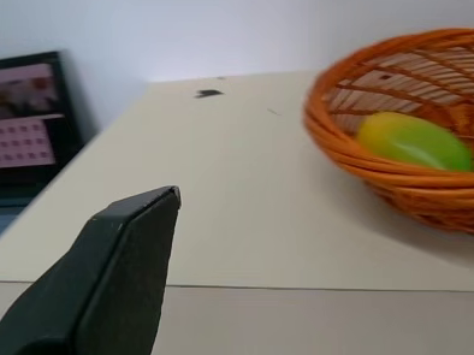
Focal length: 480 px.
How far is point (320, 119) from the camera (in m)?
0.359
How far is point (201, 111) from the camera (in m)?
0.594
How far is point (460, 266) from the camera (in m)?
0.314
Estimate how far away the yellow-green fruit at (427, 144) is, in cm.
35.7
